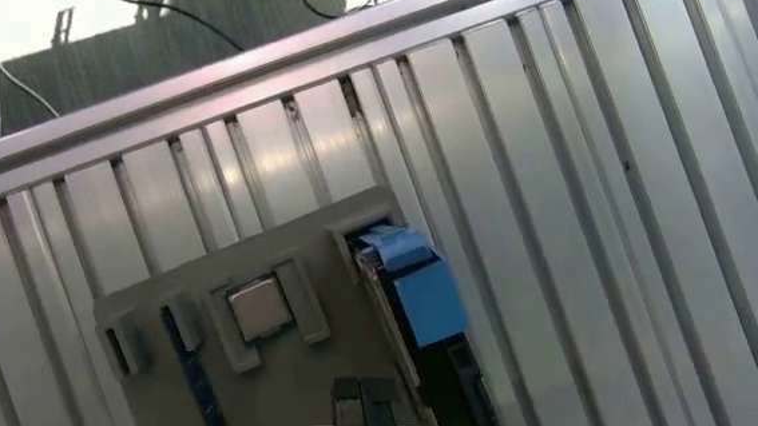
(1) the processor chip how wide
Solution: about 1.2 inches
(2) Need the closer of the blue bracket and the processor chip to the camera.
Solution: the blue bracket
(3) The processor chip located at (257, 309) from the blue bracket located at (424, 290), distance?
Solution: about 6.4 inches
